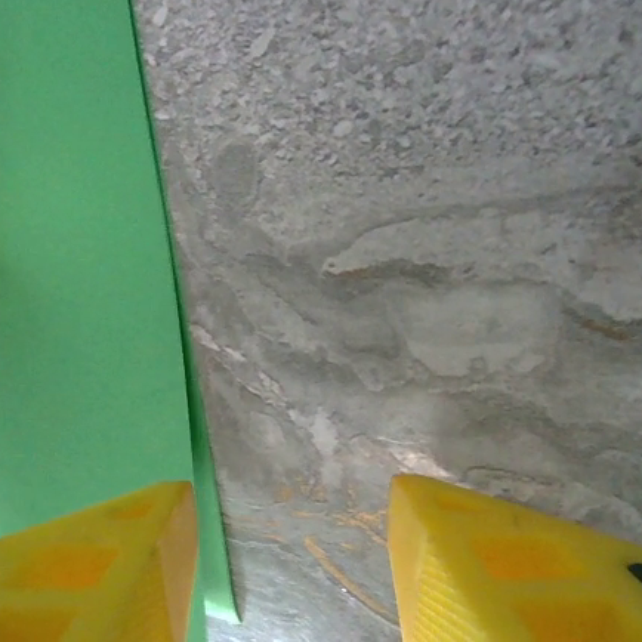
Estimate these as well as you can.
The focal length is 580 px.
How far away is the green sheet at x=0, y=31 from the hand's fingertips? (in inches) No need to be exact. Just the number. 5
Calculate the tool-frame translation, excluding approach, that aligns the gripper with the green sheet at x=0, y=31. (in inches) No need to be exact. left by 3, then up by 3
